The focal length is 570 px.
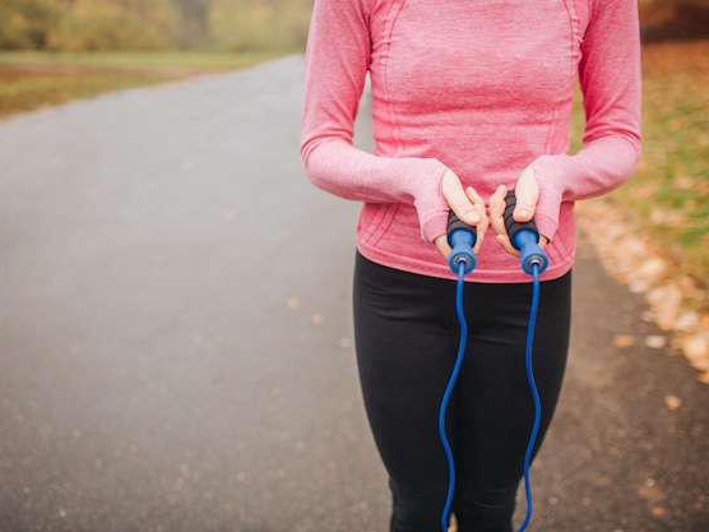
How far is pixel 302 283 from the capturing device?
174 inches

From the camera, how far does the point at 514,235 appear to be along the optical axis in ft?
3.37

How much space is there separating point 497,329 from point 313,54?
2.51ft

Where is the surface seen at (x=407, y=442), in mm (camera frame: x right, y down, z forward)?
(136, 454, 1466)

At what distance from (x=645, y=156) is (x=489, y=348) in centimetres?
630

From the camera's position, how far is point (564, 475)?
102 inches

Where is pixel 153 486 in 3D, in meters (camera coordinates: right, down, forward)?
(-0.93, 1.02, 2.64)

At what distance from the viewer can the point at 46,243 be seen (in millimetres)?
5212

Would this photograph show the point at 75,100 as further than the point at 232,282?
Yes

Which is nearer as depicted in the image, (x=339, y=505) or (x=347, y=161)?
(x=347, y=161)

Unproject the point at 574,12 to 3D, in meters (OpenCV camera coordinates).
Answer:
(0.46, -0.53, 1.18)

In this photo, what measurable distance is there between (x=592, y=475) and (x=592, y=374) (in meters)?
0.79

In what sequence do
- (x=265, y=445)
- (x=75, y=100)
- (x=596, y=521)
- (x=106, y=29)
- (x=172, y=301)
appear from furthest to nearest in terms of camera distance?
(x=106, y=29) > (x=75, y=100) > (x=172, y=301) > (x=265, y=445) > (x=596, y=521)

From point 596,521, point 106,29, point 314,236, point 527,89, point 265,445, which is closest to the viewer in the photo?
point 527,89

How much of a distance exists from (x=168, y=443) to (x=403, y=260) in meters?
2.11

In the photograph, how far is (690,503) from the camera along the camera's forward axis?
2411 millimetres

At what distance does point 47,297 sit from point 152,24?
27.0 meters

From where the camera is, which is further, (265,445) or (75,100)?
(75,100)

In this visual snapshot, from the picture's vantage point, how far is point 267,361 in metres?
3.50

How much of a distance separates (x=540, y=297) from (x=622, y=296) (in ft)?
10.0

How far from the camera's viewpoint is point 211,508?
2530 mm

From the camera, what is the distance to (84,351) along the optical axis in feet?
11.9

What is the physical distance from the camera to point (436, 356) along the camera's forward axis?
1.39 m
